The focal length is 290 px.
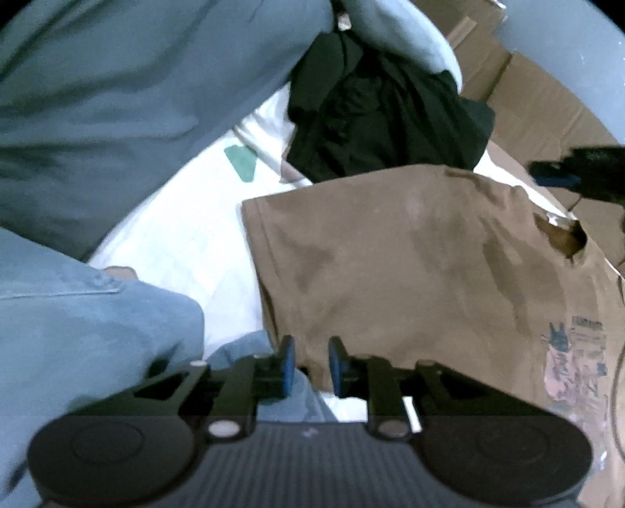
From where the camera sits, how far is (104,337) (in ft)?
0.334

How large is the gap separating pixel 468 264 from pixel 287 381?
241mm

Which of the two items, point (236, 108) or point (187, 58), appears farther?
point (236, 108)

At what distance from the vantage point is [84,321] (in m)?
0.099

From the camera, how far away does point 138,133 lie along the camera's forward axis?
8.11 inches

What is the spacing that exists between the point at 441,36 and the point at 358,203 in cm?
27.6

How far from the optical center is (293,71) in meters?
0.285

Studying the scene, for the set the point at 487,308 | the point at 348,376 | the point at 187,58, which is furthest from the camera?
the point at 487,308

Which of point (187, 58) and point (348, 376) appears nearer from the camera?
point (348, 376)

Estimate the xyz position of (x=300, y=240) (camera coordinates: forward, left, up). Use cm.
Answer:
(24.6, 0.9, 2.3)

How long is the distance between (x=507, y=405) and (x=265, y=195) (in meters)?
0.252

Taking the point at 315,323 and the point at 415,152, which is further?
the point at 415,152

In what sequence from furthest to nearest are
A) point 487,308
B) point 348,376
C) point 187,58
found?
point 487,308
point 187,58
point 348,376

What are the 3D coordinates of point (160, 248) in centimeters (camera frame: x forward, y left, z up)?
(23.8, 13.7, 1.8)

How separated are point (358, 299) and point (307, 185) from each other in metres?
0.119

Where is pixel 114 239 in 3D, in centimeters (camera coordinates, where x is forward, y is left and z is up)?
(23.6, 19.3, 2.8)

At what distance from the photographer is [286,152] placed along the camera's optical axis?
30.2 cm

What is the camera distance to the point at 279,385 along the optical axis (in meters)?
0.095

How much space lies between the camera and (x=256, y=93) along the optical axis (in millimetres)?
283

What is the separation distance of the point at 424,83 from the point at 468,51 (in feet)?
1.032

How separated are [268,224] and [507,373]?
0.271 meters

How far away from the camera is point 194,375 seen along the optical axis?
79 millimetres

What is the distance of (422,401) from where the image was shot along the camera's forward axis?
2.72 inches
